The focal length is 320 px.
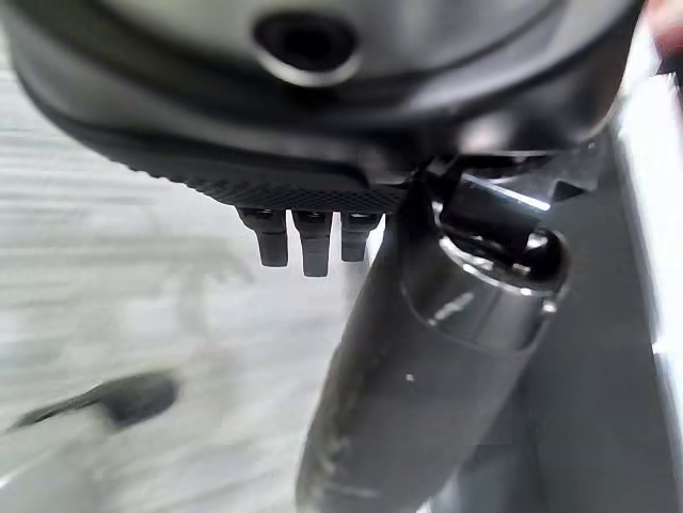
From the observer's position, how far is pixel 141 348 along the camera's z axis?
20.24 inches

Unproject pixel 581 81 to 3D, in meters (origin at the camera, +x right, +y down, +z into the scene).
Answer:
(0.030, -0.025, 0.043)

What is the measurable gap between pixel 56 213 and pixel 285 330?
0.404 m

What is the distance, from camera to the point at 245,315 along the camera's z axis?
59.5cm

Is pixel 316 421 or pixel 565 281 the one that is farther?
pixel 316 421

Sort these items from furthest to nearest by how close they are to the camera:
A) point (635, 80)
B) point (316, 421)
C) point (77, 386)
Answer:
point (77, 386) → point (635, 80) → point (316, 421)

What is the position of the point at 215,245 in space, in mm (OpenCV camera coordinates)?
(-260, -41, 588)

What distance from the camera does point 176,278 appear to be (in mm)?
551

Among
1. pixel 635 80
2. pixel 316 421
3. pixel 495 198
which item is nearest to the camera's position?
pixel 495 198

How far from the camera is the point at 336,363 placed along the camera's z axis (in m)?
0.085

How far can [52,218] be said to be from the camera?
19.11 inches

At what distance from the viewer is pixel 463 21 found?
0.037 m

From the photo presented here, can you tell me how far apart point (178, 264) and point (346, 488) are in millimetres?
567

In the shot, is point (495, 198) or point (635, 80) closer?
point (495, 198)

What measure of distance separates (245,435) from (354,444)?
23.04 inches

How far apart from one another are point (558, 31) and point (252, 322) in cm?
61.6

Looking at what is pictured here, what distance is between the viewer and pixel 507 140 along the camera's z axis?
50 millimetres

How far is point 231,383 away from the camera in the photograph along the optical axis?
56.7cm

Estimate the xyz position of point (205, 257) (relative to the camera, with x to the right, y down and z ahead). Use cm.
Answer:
(-27.3, -2.0, 57.8)

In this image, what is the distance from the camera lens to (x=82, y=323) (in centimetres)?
48.4

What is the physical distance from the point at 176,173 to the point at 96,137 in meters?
0.013

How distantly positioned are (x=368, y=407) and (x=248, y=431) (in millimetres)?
593
